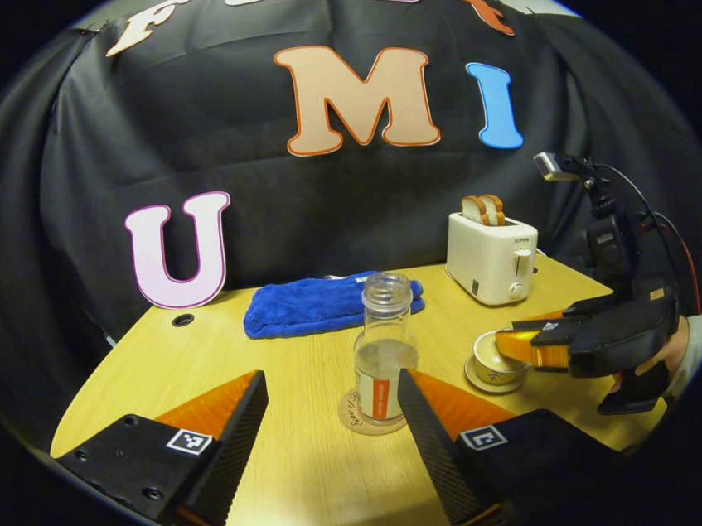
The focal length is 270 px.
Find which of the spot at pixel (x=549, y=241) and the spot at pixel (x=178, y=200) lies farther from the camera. spot at pixel (x=549, y=241)
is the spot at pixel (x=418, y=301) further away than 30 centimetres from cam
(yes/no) yes
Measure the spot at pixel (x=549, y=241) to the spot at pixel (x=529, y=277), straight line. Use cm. 43.4
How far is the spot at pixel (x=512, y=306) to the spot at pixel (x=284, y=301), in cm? 45.5
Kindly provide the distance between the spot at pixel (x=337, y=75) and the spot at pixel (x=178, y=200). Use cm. 47.0
